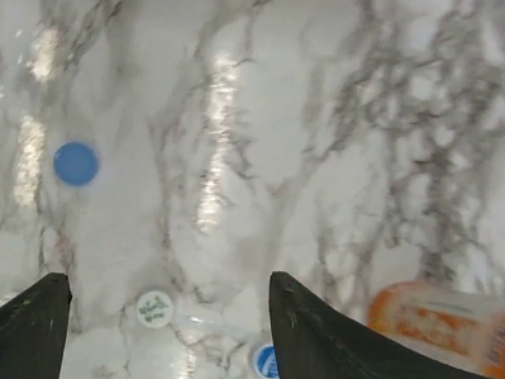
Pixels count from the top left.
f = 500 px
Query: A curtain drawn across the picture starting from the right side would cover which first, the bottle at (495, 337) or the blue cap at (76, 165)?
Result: the bottle
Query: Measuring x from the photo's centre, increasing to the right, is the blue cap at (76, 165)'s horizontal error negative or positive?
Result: negative
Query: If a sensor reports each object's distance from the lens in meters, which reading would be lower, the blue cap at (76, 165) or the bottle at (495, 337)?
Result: the bottle
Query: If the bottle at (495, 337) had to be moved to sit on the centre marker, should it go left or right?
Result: left
